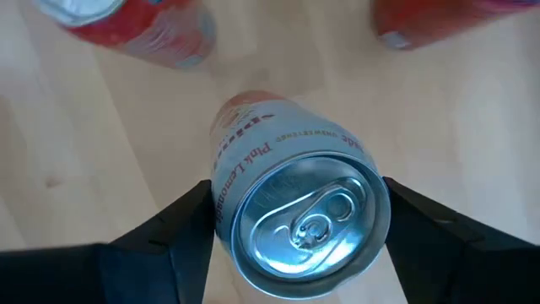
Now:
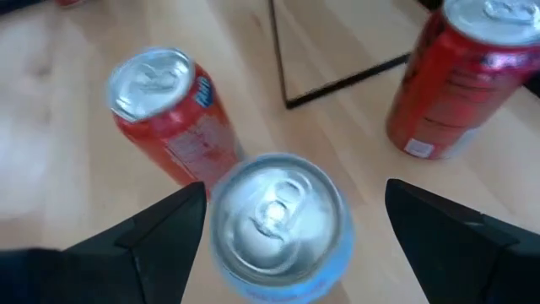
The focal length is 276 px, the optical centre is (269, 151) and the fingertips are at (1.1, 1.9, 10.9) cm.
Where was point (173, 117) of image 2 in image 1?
[125, 22]
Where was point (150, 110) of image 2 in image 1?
[97, 11]
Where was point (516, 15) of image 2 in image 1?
out of view
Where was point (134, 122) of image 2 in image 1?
[82, 26]
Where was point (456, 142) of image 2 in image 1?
[430, 44]
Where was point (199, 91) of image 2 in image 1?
out of view
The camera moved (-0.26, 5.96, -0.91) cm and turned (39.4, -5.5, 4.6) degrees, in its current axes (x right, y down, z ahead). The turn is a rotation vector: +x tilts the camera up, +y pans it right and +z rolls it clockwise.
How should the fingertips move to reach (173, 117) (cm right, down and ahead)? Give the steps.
Same point in image 1: (125, 22)
Lens distortion: small
With the camera's turn undone = (125, 22) rotated by (-39.4, 5.5, -4.6) degrees = (163, 233)
Shift in y = 233 - 117 = 116 px
Pixels from centre = 233 - 151 = 82 px
Depth = (focal length * move down - pixels from centre * move ahead) / shift = (276 * 5.96 - 82 * (-0.91)) / 116 = (1644.96 - (-74.62)) / 116 = 1719.58 / 116 = 14.8 cm
Right of the camera = (x - centre x) * depth / focal length = (173 - 269) * 14.8 / 276 = -5.1 cm
Down from the camera = (y - centre y) * depth / focal length = (117 - 151) * 14.8 / 276 = -1.8 cm
From the fingertips = (right, down, depth) - fingertips = (-5.1, -1.8, 14.8) - (1.1, 1.9, 10.9) = (-6.2, -3.7, 3.9) cm
Between the fingers? no
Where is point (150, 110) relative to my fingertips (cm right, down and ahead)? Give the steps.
Same point in image 1: (97, 11)
Lens distortion: small
With the camera's turn undone = (97, 11) rotated by (-39.4, 5.5, -4.6) degrees = (141, 225)
Shift in y = 225 - 110 = 115 px
Pixels from centre = 225 - 151 = 74 px
Depth = (focal length * move down - pixels from centre * move ahead) / shift = (276 * 5.96 - 74 * (-0.91)) / 115 = (1644.96 - (-67.34)) / 115 = 1712.3 / 115 = 14.9 cm
Right of the camera = (x - centre x) * depth / focal length = (150 - 269) * 14.9 / 276 = -6.4 cm
Down from the camera = (y - centre y) * depth / focal length = (110 - 151) * 14.9 / 276 = -2.2 cm
From the fingertips = (right, down, depth) - fingertips = (-6.4, -2.2, 14.9) - (1.1, 1.9, 10.9) = (-7.5, -4.1, 4.0) cm
Between the fingers? no
